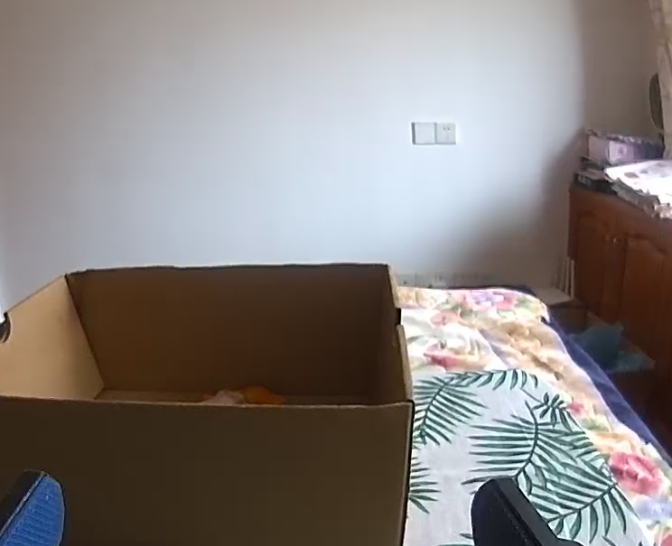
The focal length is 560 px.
Given pixel (200, 203) and pixel (202, 283), return the one closer to the camera. Pretty sure it's pixel (202, 283).
In this picture, how far from the camera is pixel (434, 123)? Roughly is fine. That's 2079 millimeters.
Pixel (438, 452): more than 200 millimeters from the lens or not? yes
In the actual world, pixel (209, 468) is how far from pixel (438, 452)? Roughly is fine. It comes to 210 millimeters.
What's the straight distance from pixel (341, 234) over to pixel (512, 447)? Roughly is fine. The distance is about 1806 millimeters.
what is distance of pixel (512, 447) to the camera
Roughly is fine. Maybe 410 millimeters.
Depth to pixel (209, 468), please. Roughly is fine. The camera is 262 millimeters from pixel (209, 468).
